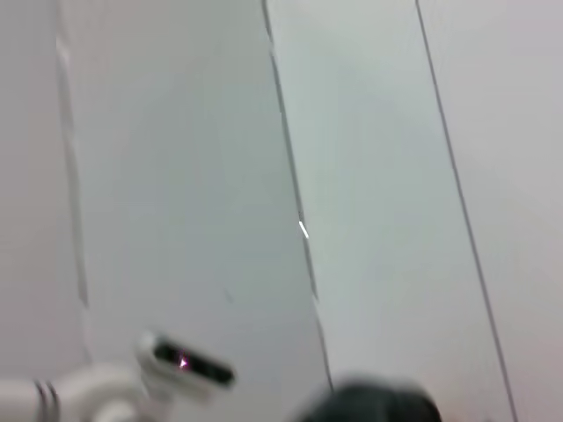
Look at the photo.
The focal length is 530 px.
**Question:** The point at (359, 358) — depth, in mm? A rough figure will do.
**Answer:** about 779 mm

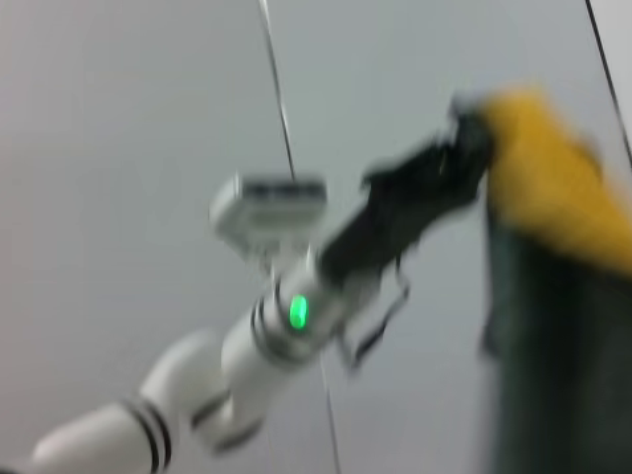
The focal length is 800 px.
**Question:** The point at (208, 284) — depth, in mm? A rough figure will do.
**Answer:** about 824 mm

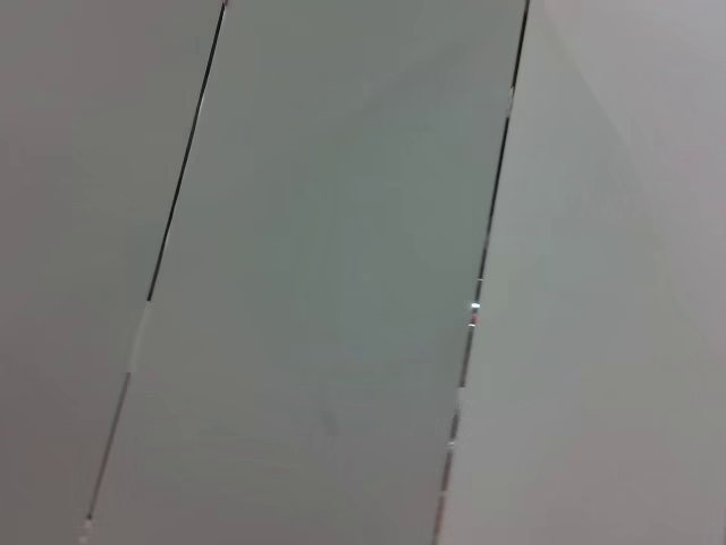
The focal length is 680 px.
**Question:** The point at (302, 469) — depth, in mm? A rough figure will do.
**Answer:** about 748 mm

